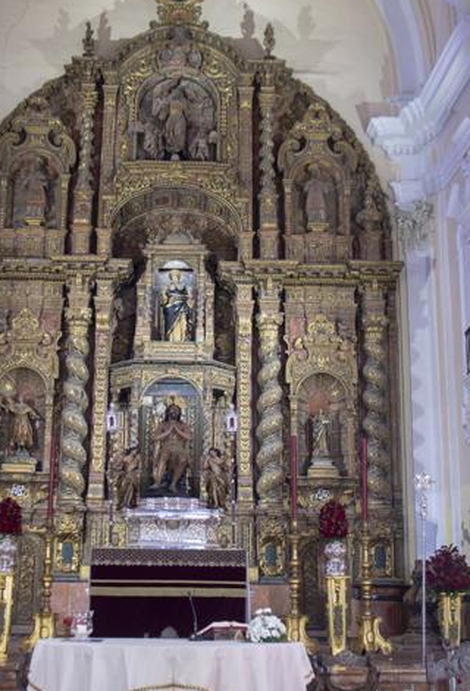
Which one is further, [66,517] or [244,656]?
[66,517]

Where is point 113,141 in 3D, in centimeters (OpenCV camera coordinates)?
(-195, -327, 1546)

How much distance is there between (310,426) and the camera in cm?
1456

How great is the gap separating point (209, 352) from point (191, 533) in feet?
9.12

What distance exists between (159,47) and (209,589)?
8800mm

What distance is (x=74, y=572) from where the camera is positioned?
13226 millimetres

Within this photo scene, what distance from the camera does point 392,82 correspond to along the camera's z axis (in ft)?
51.6

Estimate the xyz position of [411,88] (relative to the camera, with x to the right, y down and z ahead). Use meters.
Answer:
(2.71, -3.94, 15.14)

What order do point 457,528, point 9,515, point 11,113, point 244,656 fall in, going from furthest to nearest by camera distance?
point 11,113 > point 457,528 > point 9,515 > point 244,656

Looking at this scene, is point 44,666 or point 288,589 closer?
point 44,666

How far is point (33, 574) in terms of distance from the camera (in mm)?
13390

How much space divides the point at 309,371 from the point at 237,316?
1.41 metres

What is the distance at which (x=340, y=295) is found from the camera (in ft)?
49.7

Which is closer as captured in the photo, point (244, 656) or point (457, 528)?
point (244, 656)

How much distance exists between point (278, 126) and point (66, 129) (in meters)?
3.46

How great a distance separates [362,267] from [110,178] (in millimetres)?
4196

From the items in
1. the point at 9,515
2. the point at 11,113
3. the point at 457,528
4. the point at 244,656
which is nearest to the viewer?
the point at 244,656

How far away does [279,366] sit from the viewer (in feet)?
47.9

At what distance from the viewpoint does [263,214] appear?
15182 mm

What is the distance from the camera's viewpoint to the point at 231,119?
15773 millimetres

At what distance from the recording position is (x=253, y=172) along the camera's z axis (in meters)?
15.6

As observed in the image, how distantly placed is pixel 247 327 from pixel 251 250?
128cm

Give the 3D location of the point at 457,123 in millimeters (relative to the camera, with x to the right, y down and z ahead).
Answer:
(3078, -3064, 13669)
